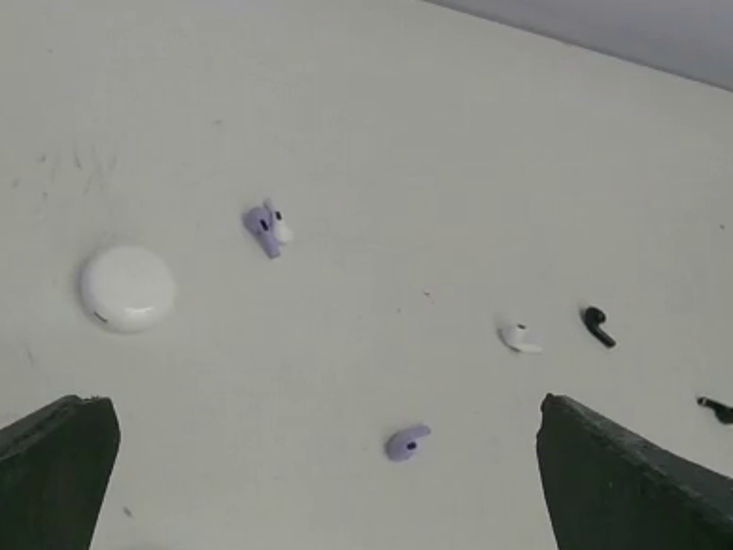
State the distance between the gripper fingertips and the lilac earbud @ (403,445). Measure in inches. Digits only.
10.9

